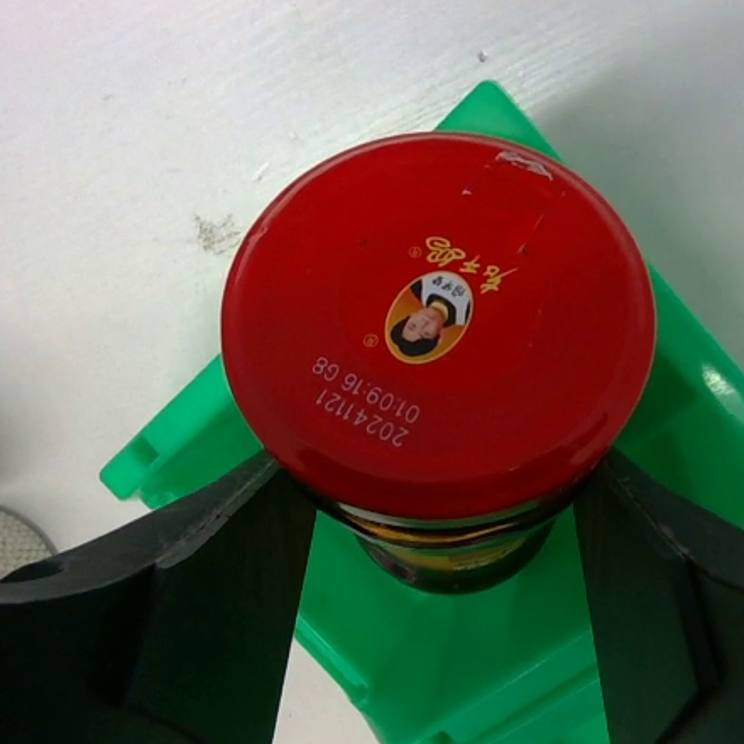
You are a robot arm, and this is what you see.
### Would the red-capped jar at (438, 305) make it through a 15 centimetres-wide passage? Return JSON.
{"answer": true}

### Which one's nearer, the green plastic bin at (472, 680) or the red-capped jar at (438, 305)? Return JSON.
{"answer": "red-capped jar"}

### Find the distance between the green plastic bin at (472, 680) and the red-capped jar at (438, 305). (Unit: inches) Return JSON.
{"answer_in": 5}

